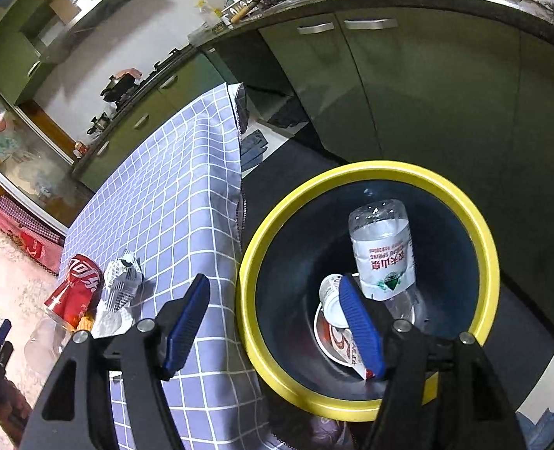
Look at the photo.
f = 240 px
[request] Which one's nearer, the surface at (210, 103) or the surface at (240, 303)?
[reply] the surface at (240, 303)
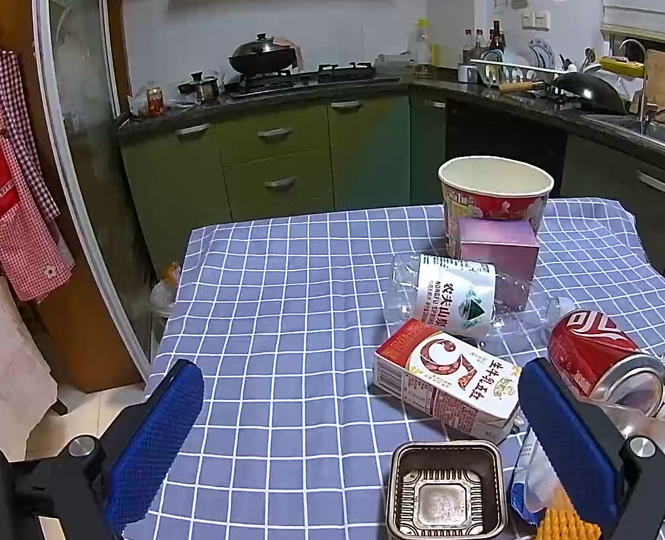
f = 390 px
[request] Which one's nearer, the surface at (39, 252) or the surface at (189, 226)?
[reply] the surface at (39, 252)
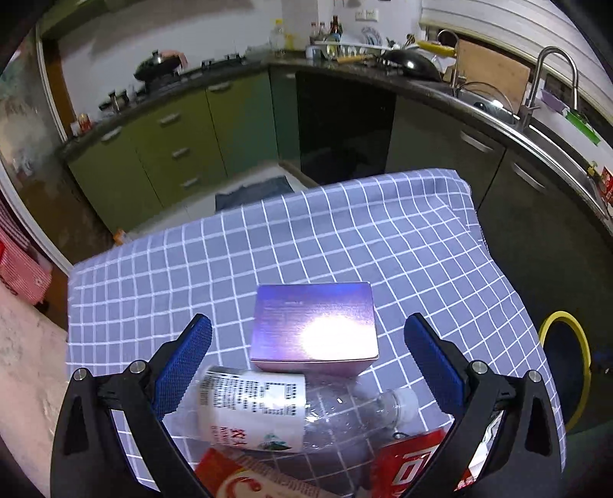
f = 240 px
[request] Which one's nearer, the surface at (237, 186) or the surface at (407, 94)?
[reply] the surface at (407, 94)
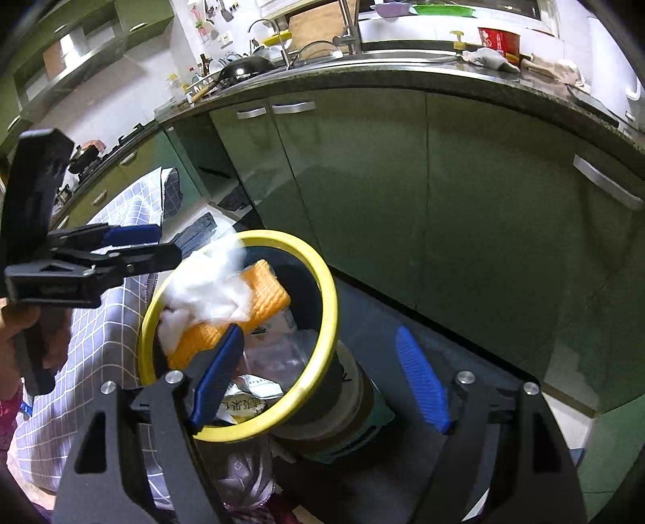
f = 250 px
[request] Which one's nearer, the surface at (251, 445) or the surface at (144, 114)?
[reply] the surface at (251, 445)
